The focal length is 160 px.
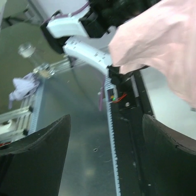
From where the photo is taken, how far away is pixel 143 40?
8.51 inches

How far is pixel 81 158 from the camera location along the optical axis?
0.559m

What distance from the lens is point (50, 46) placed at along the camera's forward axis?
60.1cm

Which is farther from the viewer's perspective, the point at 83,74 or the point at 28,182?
the point at 83,74

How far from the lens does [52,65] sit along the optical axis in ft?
2.980

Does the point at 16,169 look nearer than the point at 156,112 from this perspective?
Yes

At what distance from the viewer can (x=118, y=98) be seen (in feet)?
2.065

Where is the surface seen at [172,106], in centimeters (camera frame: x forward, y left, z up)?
(53.0, -25.6, -2.9)

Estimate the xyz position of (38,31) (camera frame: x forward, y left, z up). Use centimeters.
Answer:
(78.3, 28.5, 32.1)

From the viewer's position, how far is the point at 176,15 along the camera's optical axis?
183 mm

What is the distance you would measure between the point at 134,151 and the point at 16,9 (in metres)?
0.703

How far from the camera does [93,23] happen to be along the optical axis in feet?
1.254

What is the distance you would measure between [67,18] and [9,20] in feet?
1.250

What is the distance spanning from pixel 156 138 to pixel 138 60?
17.1 centimetres

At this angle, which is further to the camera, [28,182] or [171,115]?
[171,115]

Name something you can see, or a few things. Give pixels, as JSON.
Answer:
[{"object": "canopy", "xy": [187, 49]}]

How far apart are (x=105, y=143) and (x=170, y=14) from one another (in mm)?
455

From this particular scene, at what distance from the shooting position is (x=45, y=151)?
0.296 ft
